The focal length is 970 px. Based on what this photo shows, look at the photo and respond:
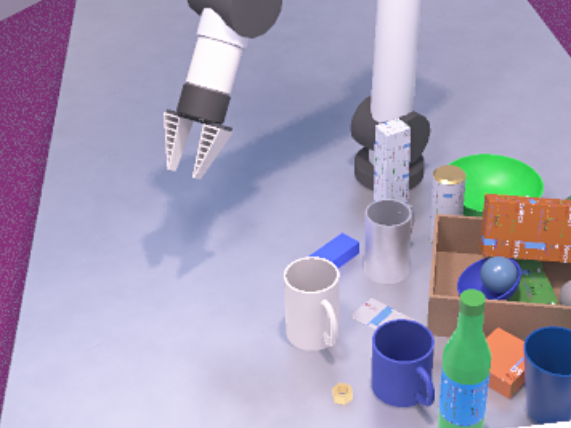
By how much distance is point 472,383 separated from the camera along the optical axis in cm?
119.4

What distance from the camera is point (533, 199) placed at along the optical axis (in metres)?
1.456

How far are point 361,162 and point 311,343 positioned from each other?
0.445 m

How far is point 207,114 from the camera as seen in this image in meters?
1.377

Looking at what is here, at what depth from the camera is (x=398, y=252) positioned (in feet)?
4.890

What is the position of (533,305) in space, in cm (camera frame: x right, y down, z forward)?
(35.1, 13.0, 136.2)

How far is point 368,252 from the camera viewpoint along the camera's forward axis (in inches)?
59.49

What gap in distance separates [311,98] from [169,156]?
0.641m

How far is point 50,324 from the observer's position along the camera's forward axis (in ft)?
4.866

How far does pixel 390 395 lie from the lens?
131.5 centimetres

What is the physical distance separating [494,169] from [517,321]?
16.08 inches

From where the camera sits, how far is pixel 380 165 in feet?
5.085

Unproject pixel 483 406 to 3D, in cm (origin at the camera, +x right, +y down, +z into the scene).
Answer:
(25.2, 24.4, 123.3)
